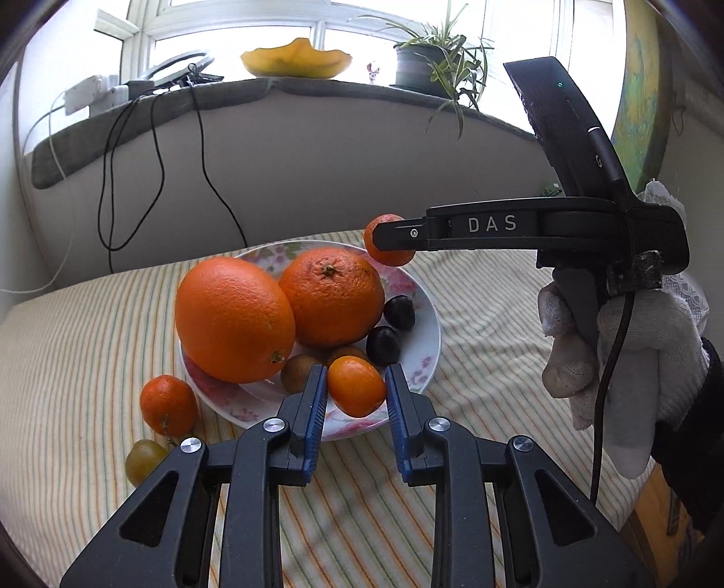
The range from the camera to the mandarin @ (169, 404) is 4.7 in.
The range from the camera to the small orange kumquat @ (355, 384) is 4.3 in.
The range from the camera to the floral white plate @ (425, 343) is 7.0 in.
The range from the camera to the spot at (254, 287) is 5.1 in.
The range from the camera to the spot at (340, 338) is 6.6 in.
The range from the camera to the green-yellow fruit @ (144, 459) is 3.7 in.
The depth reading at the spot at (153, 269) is 9.5 in.
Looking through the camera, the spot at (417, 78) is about 15.5 in away.
